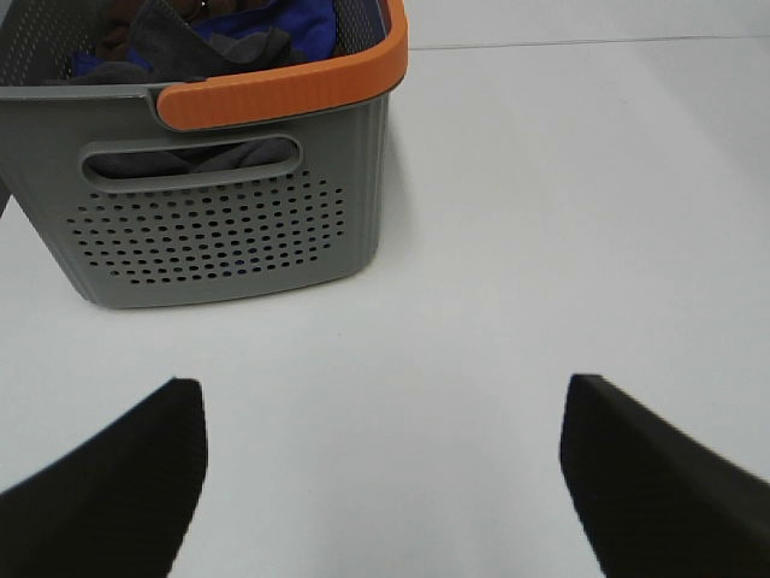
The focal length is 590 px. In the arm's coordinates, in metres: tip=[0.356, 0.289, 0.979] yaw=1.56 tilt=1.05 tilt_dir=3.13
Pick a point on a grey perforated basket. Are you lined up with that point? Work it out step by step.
Grey perforated basket: at (218, 229)
Spot straight below the gripper: below the picture
Offset right in the picture ≈ -0.101 m
Offset up in the picture ≈ 0.207 m
Picture right, in the arm's axes = (cos(yaw), sin(yaw)) = (cos(1.56), sin(1.56)) = (0.011, 1.000)
Picture up, in the arm's axes = (-sin(yaw), cos(yaw)) = (-1.000, 0.011)
Move = offset right · picture right + offset up · picture up = -0.101 · (0.011, 1.000) + 0.207 · (-1.000, 0.011) = (-0.208, -0.099) m
Goal = tip + move = (0.356, 0.289) + (-0.208, -0.099) = (0.148, 0.190) m
Length of the move = √((-0.208)² + (-0.099)²) = 0.230 m
Lined up (within 0.02 m)? 0.230 ≥ 0.02, so no
